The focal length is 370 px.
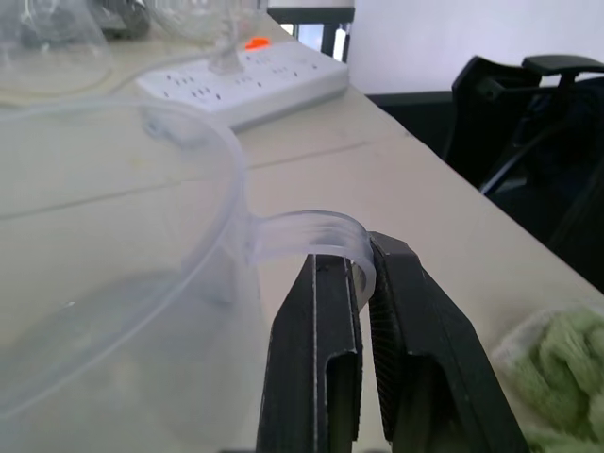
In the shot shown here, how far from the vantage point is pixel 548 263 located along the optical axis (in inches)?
8.89

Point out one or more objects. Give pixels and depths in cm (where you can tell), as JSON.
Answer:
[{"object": "clear round plastic dish", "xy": [105, 246]}, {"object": "green cloth", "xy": [557, 377], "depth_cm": 15.4}]

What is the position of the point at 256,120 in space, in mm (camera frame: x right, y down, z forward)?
(-34, -86, 305)

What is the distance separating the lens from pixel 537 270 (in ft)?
0.723

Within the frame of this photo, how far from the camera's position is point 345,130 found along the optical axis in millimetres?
324

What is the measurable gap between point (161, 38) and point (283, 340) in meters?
0.477

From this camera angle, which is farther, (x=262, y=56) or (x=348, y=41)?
(x=348, y=41)

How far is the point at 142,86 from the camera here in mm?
295

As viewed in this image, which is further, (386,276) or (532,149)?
(532,149)

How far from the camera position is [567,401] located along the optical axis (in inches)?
5.84

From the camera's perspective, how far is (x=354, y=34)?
81.1 cm

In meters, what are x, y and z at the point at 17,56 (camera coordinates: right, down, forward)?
(-0.268, -0.162, 0.351)

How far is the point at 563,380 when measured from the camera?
0.152m

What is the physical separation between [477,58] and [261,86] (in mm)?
525

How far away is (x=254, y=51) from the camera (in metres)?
0.361

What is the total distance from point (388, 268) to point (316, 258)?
1.5 cm

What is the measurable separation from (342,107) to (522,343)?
0.846 ft

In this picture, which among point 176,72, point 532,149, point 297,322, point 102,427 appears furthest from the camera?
point 532,149
